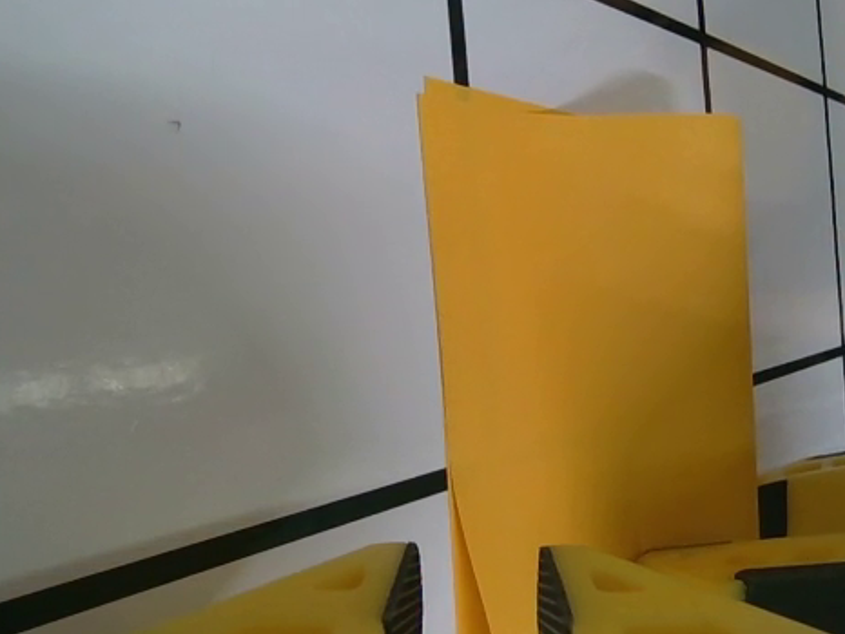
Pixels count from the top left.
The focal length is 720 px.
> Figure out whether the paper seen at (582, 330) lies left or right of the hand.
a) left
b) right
b
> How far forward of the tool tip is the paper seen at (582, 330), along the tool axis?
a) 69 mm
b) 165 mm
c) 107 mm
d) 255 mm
a
